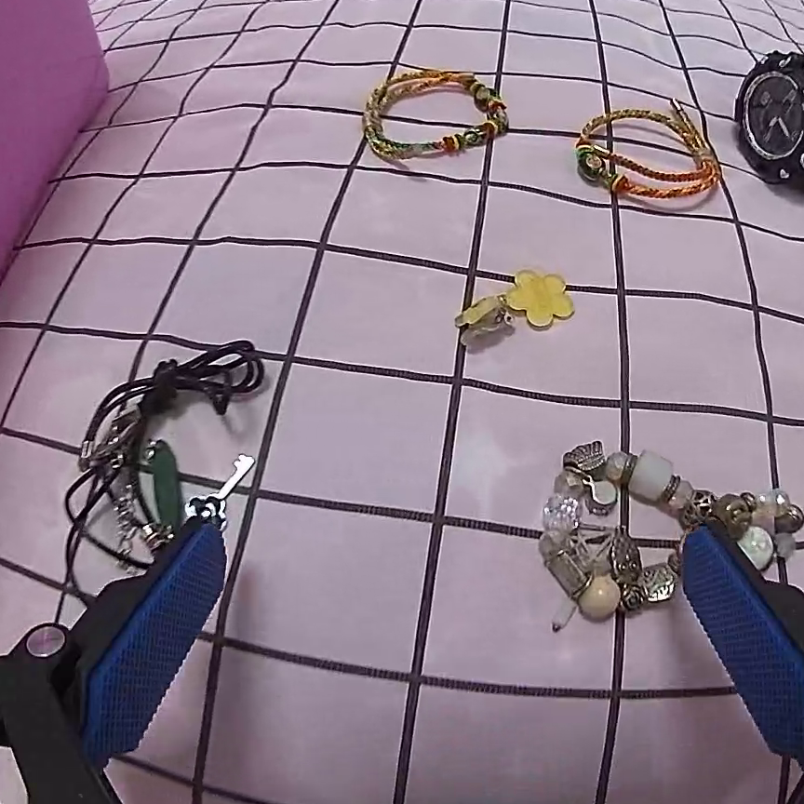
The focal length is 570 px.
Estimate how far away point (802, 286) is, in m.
0.178
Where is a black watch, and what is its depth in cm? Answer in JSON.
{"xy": [798, 122], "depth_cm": 18.3}
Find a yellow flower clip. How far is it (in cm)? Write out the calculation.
Location: (529, 298)
Edges: (463, 308), (570, 295)
Apparent size = √((570 - 463)² + (308 - 295)²) = 108 px
Real size ≈ 3.3 cm
Depth = focal length × real size / apparent size = 570 × 3.3 / 108 = 17.4 cm
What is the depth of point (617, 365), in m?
0.160
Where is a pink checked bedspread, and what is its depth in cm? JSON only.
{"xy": [416, 261], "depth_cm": 17.6}
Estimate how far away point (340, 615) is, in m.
0.123
